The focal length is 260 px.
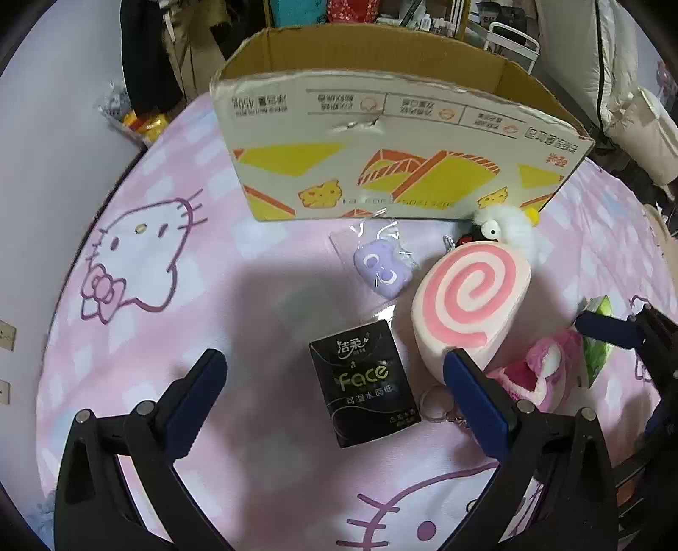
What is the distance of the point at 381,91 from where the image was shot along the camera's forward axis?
93 millimetres

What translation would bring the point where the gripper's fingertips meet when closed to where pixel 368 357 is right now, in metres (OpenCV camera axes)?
(0.018, 0.009, 0.004)

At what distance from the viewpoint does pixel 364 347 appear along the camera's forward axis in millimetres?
137

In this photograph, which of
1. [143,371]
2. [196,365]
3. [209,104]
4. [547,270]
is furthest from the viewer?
[209,104]

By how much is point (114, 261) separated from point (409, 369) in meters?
0.275

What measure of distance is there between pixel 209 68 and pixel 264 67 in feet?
2.736

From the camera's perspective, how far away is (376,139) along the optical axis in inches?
4.75

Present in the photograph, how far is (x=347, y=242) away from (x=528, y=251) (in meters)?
0.127

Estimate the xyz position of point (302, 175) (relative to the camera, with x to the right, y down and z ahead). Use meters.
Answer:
(-0.019, -0.058, 0.144)

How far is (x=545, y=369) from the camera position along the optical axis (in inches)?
3.77

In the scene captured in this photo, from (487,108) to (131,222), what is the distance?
31.3 centimetres

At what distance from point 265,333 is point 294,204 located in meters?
0.086

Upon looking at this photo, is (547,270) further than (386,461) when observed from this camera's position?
Yes

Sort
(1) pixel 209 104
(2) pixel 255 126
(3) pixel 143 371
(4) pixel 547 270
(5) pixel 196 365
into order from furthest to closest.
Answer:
(1) pixel 209 104, (4) pixel 547 270, (3) pixel 143 371, (2) pixel 255 126, (5) pixel 196 365

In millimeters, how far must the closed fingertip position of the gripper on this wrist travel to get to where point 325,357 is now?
12

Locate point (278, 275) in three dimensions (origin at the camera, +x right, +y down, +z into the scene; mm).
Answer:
(-38, 0, 171)

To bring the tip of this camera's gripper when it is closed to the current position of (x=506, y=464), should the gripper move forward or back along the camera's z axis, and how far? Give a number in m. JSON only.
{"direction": "back", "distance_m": 0.087}

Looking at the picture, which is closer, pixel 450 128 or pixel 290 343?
pixel 450 128

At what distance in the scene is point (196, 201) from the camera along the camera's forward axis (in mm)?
203

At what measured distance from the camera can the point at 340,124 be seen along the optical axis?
0.366 ft

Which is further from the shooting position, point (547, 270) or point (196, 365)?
point (547, 270)

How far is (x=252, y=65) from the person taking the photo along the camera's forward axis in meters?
0.134

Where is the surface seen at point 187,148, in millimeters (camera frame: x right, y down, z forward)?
(-179, -155, 252)

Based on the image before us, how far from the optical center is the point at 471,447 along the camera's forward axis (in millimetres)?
123

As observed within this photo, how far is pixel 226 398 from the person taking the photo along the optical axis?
137 millimetres

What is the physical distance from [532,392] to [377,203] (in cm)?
15.1

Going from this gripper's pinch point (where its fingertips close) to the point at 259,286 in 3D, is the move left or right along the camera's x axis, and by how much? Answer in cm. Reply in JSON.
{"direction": "left", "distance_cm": 5.0}
